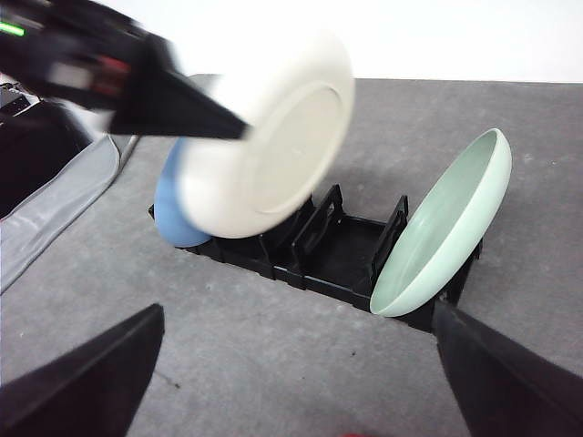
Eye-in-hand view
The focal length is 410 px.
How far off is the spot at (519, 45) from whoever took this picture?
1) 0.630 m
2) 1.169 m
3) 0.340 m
1
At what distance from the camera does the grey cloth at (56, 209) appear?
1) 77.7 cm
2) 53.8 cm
1
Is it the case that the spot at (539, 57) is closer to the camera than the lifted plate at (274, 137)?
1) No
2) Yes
1
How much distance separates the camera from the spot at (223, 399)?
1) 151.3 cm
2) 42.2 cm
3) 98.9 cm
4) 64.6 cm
2
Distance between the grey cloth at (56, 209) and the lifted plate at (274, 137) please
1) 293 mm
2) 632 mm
2
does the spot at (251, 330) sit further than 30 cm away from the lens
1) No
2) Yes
2
